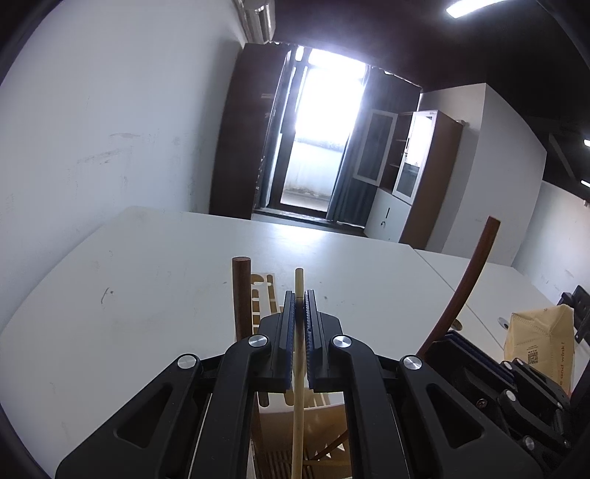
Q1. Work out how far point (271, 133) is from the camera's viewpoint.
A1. around 2.572 m

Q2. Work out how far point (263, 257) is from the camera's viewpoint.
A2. around 0.569 m

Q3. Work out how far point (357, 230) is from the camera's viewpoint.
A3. around 3.067 m

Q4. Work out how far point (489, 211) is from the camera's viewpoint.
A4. around 1.768 m

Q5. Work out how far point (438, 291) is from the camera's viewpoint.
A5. around 0.593 m

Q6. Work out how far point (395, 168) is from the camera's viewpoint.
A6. around 2.431 m

